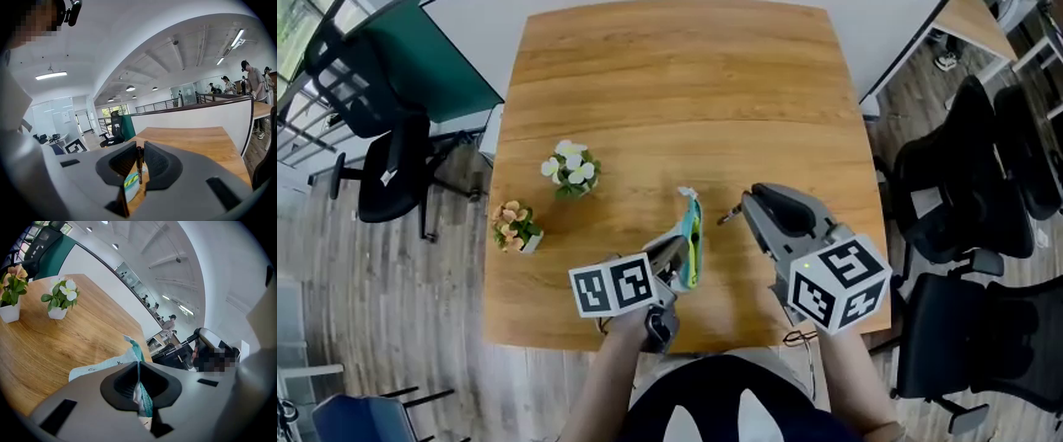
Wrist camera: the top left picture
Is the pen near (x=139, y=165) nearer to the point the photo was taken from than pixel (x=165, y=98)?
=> yes
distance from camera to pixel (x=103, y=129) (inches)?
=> The camera is 120.5 in from pixel (x=103, y=129).
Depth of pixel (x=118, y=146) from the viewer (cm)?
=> 8.7 cm or so.
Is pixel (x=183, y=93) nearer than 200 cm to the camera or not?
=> no
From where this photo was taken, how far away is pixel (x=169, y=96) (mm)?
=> Pixel (x=169, y=96) sits about 5387 mm away.
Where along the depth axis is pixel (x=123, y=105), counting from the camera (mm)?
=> 5781 mm or so.
